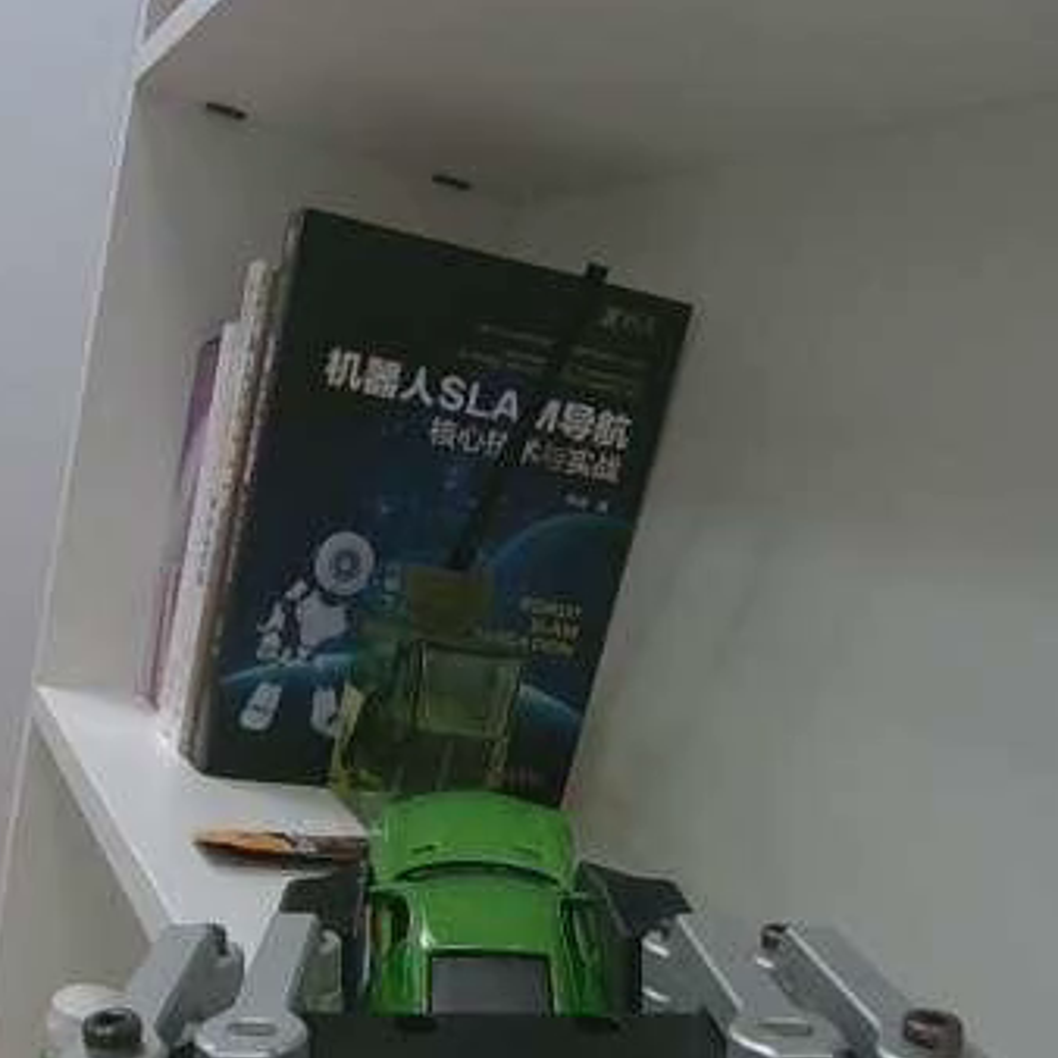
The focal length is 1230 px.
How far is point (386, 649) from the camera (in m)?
0.54
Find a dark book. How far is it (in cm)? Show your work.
Pixel: (408, 352)
Edge pixels: (243, 486), (617, 579)
Size in pixels = √((617 - 243)² + (579 - 486)²) = 385 px
True size ≈ 18.7 cm
Distance from the camera = focal length · true size / size in pixels = 1230 · 18.7 / 385 = 59.7 cm
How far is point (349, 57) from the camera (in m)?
0.53
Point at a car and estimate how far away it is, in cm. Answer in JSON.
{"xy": [483, 852], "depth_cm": 20.4}
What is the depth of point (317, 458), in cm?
55.3
